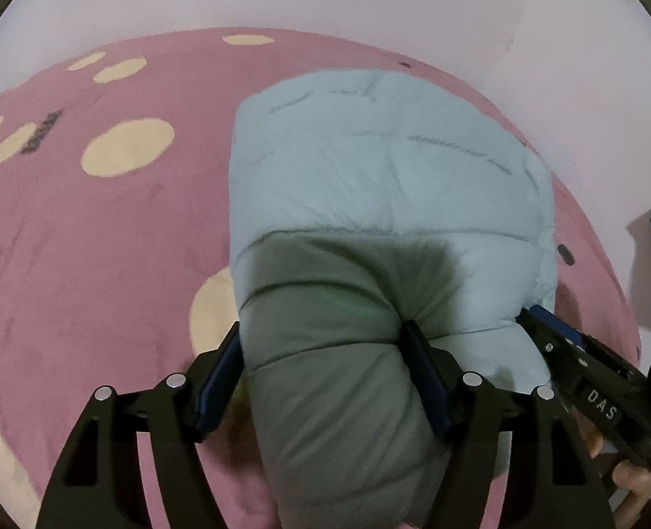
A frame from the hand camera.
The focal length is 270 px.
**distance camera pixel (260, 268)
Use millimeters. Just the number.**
107

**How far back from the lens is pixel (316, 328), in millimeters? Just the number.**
94

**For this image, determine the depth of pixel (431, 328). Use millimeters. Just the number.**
118

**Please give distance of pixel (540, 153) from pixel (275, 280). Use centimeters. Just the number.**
83.3

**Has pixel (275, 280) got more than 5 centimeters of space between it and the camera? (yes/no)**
yes

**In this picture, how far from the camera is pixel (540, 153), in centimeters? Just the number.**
54.0

